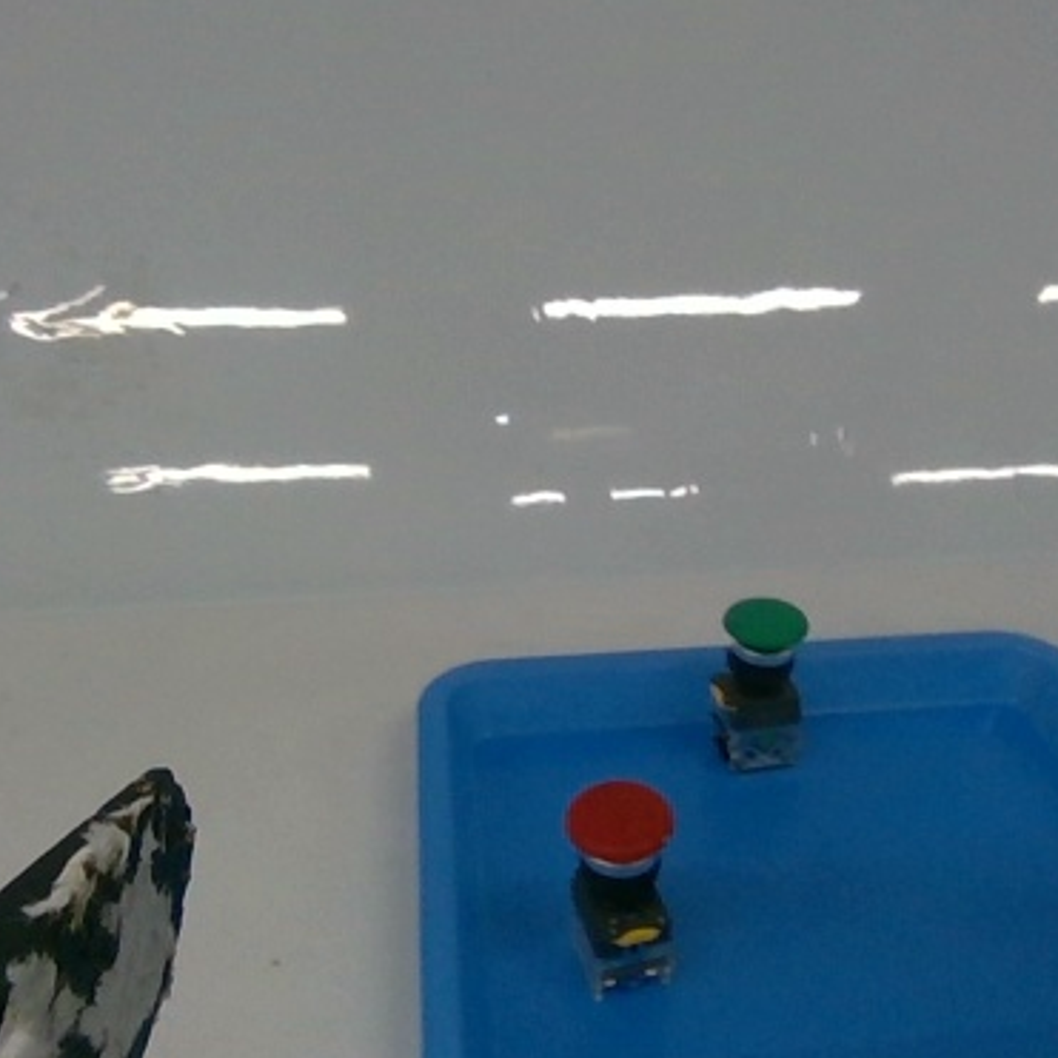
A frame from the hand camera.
Operator: Is there more horizontal room between the green-capped button located at (765, 625) and the left edge of the photo than between it and the right edge? Answer in JSON.
Robot: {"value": "yes"}
Operator: Suppose the image is cut in two down the middle and only the left piece is saved. Is the green-capped button located at (765, 625) in the saved piece? Answer in JSON.
Robot: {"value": "no"}
